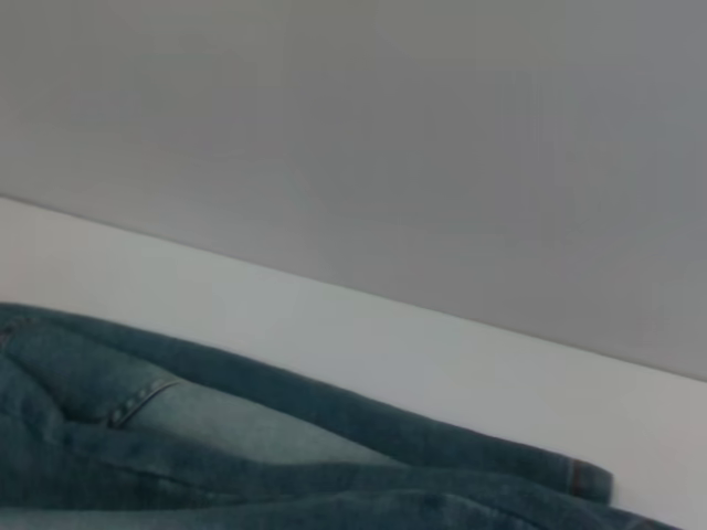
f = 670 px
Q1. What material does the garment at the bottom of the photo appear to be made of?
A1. The garment appears to be made of denim.

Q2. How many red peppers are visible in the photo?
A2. There are zero red peppers visible in the photo.

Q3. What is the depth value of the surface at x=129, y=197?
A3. 494 millimeters from the camera.

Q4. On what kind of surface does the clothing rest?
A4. The clothing rests on a plain white surface.

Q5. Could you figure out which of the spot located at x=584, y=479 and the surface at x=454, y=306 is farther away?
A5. Probably the surface at x=454, y=306.

